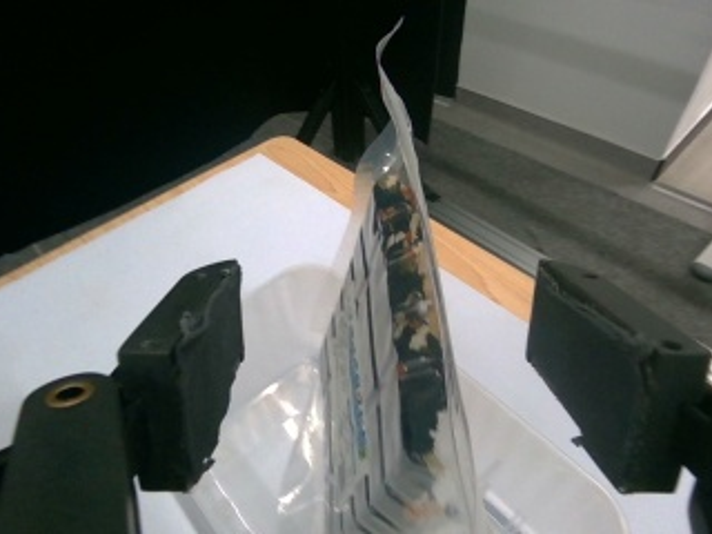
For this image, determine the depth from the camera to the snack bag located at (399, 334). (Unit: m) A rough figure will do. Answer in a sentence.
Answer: The snack bag located at (399, 334) has a depth from the camera of 0.16 m.
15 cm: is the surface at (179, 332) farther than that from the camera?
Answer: no
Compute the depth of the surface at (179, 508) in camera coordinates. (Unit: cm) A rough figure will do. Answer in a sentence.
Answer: The distance from the camera to the surface at (179, 508) is 31 cm.
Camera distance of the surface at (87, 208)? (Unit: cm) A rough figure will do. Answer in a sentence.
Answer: The surface at (87, 208) lies at roughly 137 cm from the camera.
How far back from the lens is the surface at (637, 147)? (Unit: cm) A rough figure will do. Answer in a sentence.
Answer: The surface at (637, 147) has a depth from the camera of 153 cm.
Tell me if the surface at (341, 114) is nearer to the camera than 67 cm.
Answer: no
